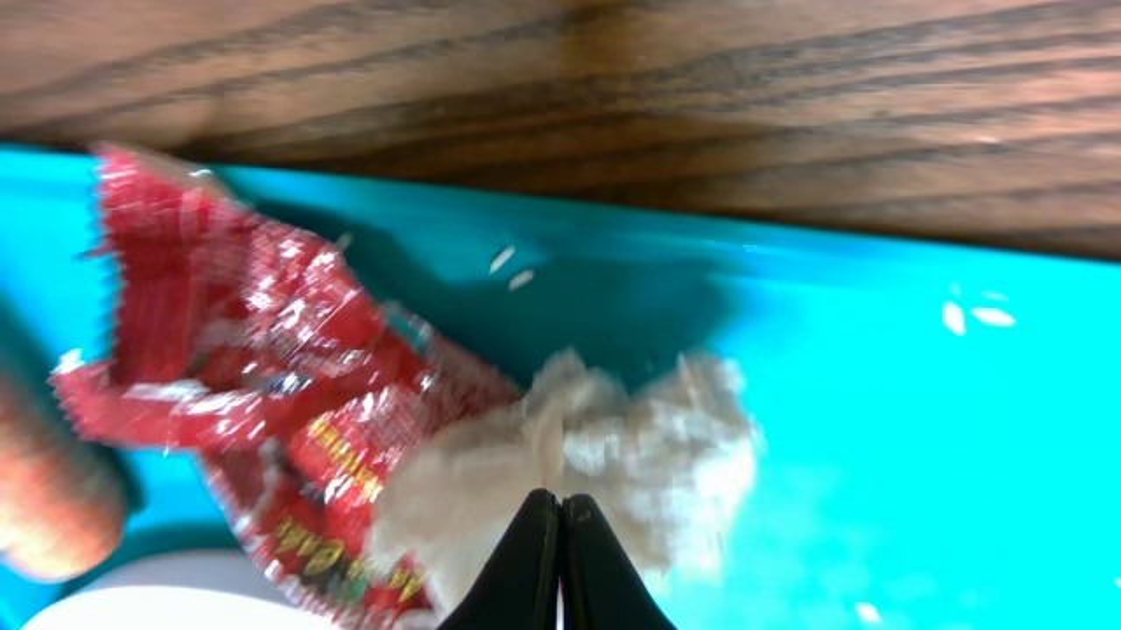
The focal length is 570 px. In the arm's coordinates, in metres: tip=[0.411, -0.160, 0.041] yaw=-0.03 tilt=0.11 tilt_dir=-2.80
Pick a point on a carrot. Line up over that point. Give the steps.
Carrot: at (53, 490)
Spot straight below the gripper: (565, 456)
Error right in the picture ≈ -0.133 m
Error up in the picture ≈ -0.034 m
Picture right, in the arm's axes = (cos(yaw), sin(yaw)) = (cos(-0.03), sin(-0.03)) = (1.000, -0.030)
Picture up, in the arm's axes = (-sin(yaw), cos(yaw)) = (0.030, 1.000)
Move = error right × picture right + error up × picture up = -0.133 × (1.000, -0.030) + (-0.034) × (0.030, 1.000) = (-0.134, -0.030) m
New position = tip + move = (0.411, -0.160) + (-0.134, -0.030) = (0.277, -0.190) m
Distance to move = √((-0.134)² + (-0.030)²) = 0.137 m
Lined up already (within 0.02 m)? 0.137 ≥ 0.02, so no
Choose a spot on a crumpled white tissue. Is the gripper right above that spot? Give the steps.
Crumpled white tissue: at (613, 457)
Spot straight below the gripper: (565, 456)
Error right in the picture ≈ 0.009 m
Error up in the picture ≈ 0.001 m
Picture right, in the arm's axes = (cos(yaw), sin(yaw)) = (cos(-0.03), sin(-0.03)) = (1.000, -0.030)
Picture up, in the arm's axes = (-sin(yaw), cos(yaw)) = (0.030, 1.000)
Move = error right × picture right + error up × picture up = 0.009 × (1.000, -0.030) + 0.001 × (0.030, 1.000) = (0.009, 0.001) m
New position = tip + move = (0.411, -0.160) + (0.009, 0.001) = (0.420, -0.159) m
Distance to move = √(0.009² + 0.001²) = 0.009 m
Lined up (within 0.02 m)? 0.009 < 0.02, so yes
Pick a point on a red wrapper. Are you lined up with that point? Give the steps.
Red wrapper: at (265, 385)
Spot straight below the gripper: (565, 456)
Error right in the picture ≈ -0.064 m
Error up in the picture ≈ 0.006 m
Picture right, in the arm's axes = (cos(yaw), sin(yaw)) = (cos(-0.03), sin(-0.03)) = (1.000, -0.030)
Picture up, in the arm's axes = (-sin(yaw), cos(yaw)) = (0.030, 1.000)
Move = error right × picture right + error up × picture up = -0.064 × (1.000, -0.030) + 0.006 × (0.030, 1.000) = (-0.064, 0.008) m
New position = tip + move = (0.411, -0.160) + (-0.064, 0.008) = (0.347, -0.152) m
Distance to move = √((-0.064)² + 0.008²) = 0.064 m
Lined up (within 0.02 m)? 0.064 ≥ 0.02, so no
